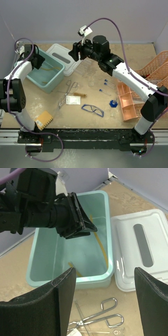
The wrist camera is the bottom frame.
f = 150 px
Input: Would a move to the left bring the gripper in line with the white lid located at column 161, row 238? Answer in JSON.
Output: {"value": false}
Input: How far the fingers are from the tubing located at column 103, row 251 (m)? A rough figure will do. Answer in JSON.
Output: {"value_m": 0.37}
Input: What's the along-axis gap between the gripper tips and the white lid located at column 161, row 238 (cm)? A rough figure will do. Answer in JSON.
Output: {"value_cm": 28}
